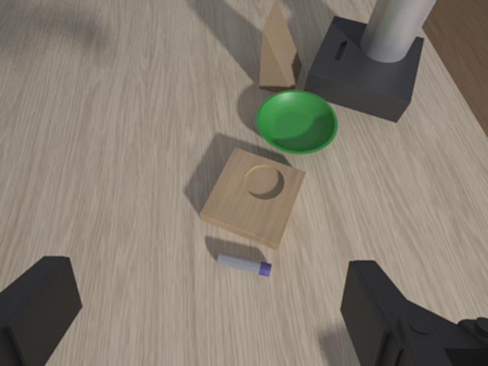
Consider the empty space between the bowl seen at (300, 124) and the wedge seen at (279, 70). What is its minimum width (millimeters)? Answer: 10 millimetres
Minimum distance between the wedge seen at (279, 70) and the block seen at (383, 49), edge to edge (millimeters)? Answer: 10 millimetres
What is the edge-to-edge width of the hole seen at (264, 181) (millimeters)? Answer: 36 millimetres
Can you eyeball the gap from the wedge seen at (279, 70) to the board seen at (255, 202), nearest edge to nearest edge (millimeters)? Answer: 95 millimetres
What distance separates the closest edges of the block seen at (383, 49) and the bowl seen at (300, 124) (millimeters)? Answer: 11 millimetres
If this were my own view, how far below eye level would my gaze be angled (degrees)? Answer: 62 degrees
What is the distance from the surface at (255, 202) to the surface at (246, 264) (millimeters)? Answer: 53 millimetres
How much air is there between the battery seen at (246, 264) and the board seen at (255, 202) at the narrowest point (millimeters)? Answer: 14 millimetres
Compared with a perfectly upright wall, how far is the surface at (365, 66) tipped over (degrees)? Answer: 90 degrees
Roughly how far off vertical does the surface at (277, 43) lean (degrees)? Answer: 28 degrees
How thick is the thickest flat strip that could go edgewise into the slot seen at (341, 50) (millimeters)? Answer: 6 millimetres
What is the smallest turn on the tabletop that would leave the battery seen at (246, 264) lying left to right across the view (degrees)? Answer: 13 degrees
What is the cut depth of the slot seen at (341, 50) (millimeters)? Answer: 5 millimetres
